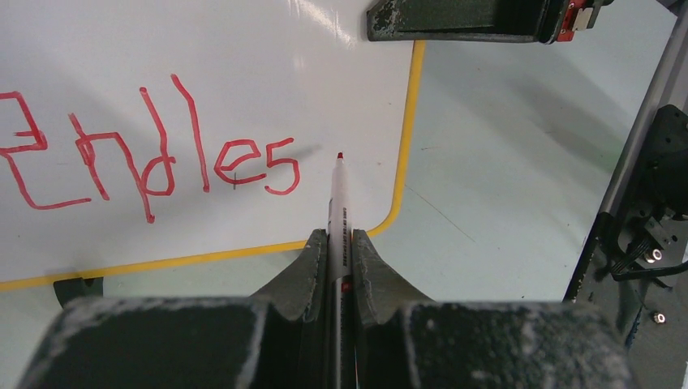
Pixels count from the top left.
Can you measure point column 653, row 199 to point column 348, row 57? Measure in inches.
13.6 inches
Can you measure point column 201, row 111 to point column 494, row 277? Measure in inches.
10.0 inches
Can you measure point column 270, row 151 to point column 624, row 266? Measure in inches.
12.9 inches
Next: point column 641, row 212 or point column 348, row 57, which is closer to the camera?
Point column 348, row 57
What distance is point column 624, row 266 from the camera at? Measure in inches.
12.2 inches
Point column 494, row 277 and point column 201, row 111: which one is nearer to the camera?
Point column 201, row 111
If I'm looking through this camera, how far away is point column 653, row 199? Measure in inches.
13.2 inches
